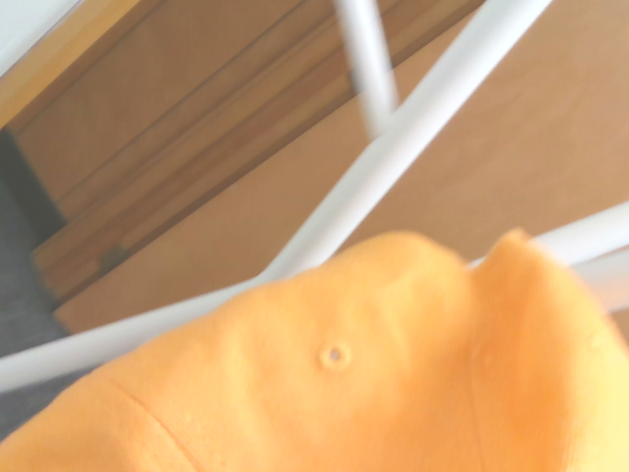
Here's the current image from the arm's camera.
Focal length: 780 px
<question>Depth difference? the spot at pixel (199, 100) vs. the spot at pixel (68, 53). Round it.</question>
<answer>1.3 m</answer>
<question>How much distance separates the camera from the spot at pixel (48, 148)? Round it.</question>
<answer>2.4 m</answer>
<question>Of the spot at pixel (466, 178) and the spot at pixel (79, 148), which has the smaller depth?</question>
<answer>The spot at pixel (466, 178)</answer>
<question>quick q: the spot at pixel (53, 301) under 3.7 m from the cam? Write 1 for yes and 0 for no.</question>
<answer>1</answer>
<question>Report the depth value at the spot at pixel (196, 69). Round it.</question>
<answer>2.2 m</answer>
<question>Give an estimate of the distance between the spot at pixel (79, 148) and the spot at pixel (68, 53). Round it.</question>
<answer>1.5 m</answer>
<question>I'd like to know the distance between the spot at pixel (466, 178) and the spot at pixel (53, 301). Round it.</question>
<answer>1.4 m</answer>
